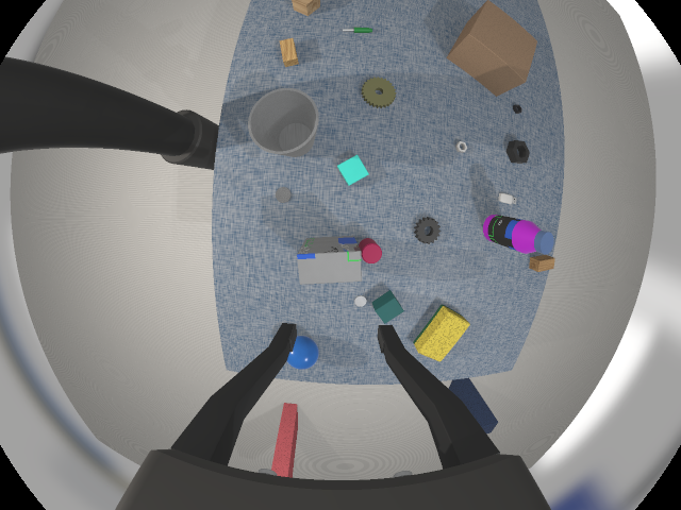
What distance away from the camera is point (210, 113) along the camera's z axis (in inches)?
39.91

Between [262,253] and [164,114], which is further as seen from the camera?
[262,253]

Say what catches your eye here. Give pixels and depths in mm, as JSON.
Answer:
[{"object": "box", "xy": [329, 260], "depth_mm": 260}, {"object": "block", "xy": [387, 307], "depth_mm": 351}, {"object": "cylinder", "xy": [369, 251], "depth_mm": 318}, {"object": "ball", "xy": [303, 353], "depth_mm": 345}, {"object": "cup", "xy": [284, 122], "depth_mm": 295}, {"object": "coin", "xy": [360, 301], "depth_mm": 379}]

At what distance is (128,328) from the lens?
131.8 centimetres

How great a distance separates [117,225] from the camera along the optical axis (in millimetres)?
1129

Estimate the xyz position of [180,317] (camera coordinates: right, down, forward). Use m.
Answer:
(-1.034, 0.402, 1.296)

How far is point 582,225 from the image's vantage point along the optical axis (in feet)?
4.059

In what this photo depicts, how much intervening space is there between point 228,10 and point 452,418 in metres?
1.897

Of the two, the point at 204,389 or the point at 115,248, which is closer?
the point at 115,248

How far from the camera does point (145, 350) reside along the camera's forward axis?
4.480ft

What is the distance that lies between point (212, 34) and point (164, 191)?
101.4 centimetres

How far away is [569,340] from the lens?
59.87 inches

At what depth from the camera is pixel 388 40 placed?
0.277 m

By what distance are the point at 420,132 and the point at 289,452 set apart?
1.604 metres

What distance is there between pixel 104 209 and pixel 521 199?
2.112m

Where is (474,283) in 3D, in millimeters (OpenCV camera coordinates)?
(236, 50, 382)

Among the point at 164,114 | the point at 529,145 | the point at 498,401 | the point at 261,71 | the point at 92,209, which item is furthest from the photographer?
the point at 498,401

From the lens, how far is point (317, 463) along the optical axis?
1.734 metres
